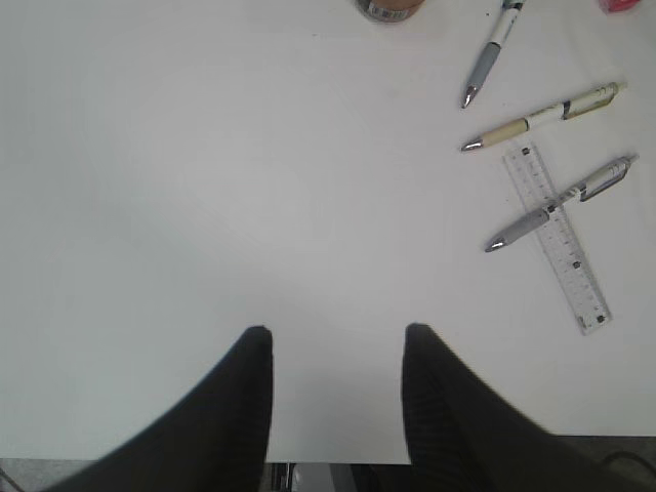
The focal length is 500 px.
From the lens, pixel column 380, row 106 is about 39 cm away.
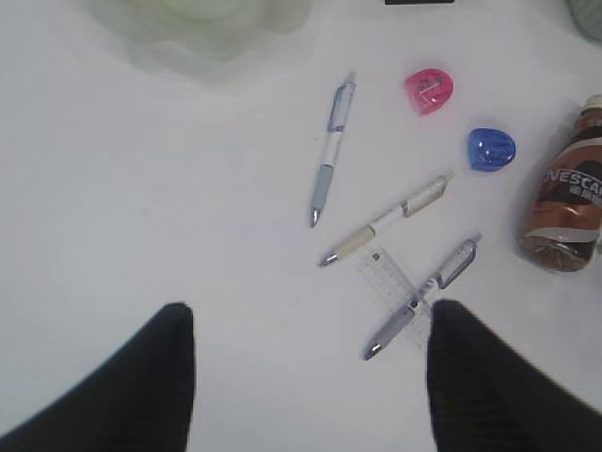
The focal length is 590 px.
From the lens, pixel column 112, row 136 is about 49 cm away.
